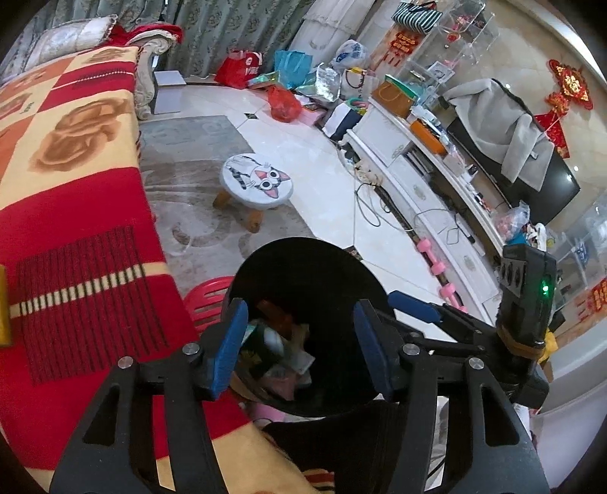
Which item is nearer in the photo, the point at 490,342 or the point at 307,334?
the point at 490,342

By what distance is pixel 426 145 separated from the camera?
1.141m

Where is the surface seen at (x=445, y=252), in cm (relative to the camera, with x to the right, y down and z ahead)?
(88.6, 2.7, 123.7)

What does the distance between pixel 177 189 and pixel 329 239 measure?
676mm

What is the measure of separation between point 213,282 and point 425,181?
4.410ft

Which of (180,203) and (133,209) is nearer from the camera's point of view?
(133,209)

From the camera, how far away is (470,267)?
1.138 meters

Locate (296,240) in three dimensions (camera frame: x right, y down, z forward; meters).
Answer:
(-0.005, -0.009, 0.270)

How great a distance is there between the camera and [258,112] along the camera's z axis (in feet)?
4.765

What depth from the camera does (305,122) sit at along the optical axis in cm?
163.6

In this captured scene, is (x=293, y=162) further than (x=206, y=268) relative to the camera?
Yes

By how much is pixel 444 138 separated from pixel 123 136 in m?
1.444

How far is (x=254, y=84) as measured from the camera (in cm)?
162.1

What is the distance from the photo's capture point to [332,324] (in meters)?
0.356

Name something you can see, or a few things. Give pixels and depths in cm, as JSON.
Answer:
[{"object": "small cat-face stool", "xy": [256, 182], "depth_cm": 76.3}, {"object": "black round trash bin", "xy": [303, 262], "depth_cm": 31.1}, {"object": "white TV cabinet", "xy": [417, 189], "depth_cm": 131.4}, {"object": "red plastic stool", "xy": [206, 300], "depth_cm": 42.8}]

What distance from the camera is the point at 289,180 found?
84.0 centimetres

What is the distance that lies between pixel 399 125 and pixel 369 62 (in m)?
0.874

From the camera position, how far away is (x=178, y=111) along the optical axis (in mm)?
1081
